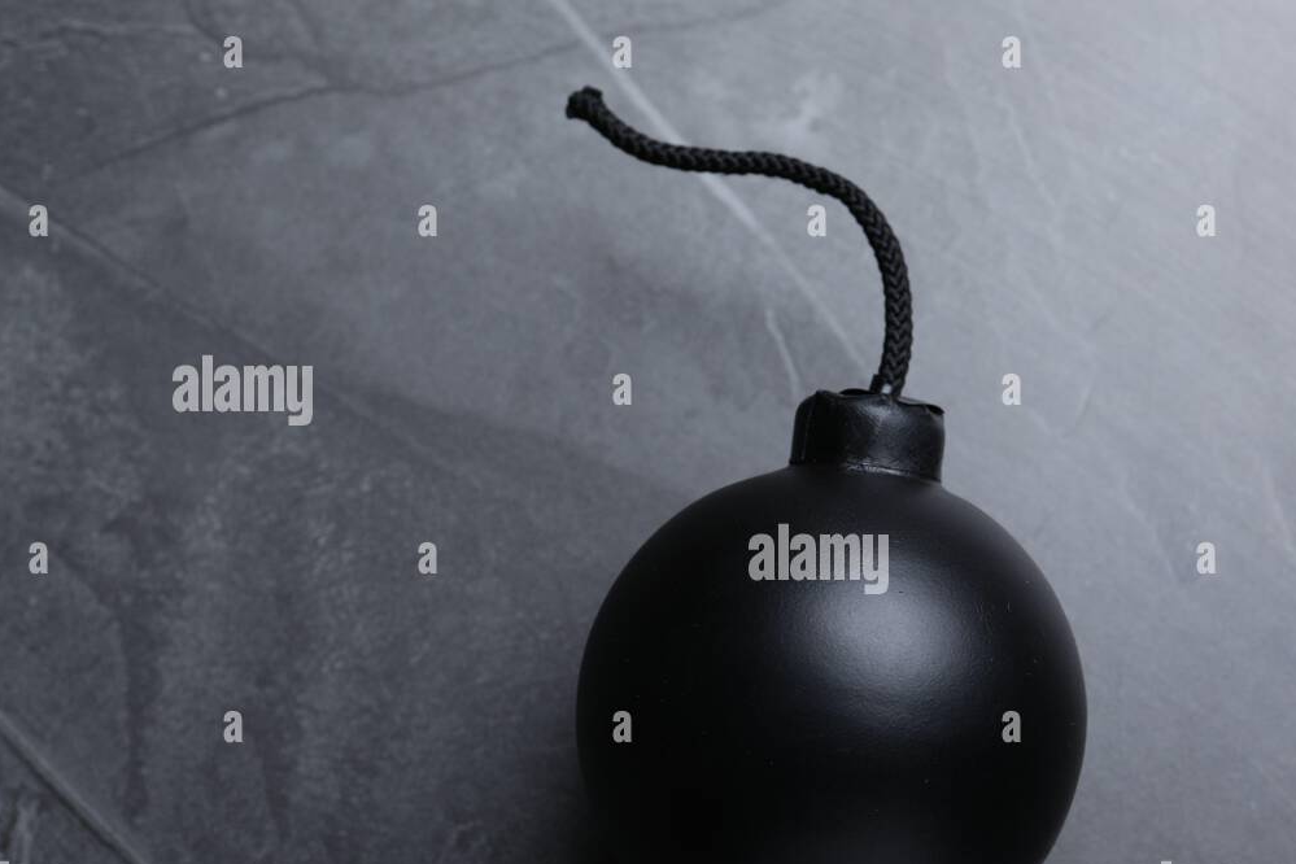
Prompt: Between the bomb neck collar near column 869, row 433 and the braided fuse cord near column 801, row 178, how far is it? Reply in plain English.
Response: They're about 4.8 cm apart.

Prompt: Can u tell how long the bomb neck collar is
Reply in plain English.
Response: Best guess, 2.4 cm.

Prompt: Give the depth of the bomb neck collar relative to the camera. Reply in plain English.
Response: Approximately 32.5 cm.

